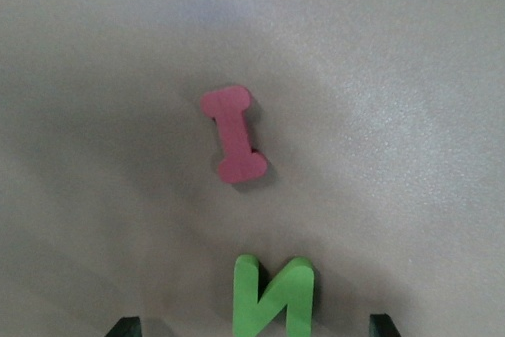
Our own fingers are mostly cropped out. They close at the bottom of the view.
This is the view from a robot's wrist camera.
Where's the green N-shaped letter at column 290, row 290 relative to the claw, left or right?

Right

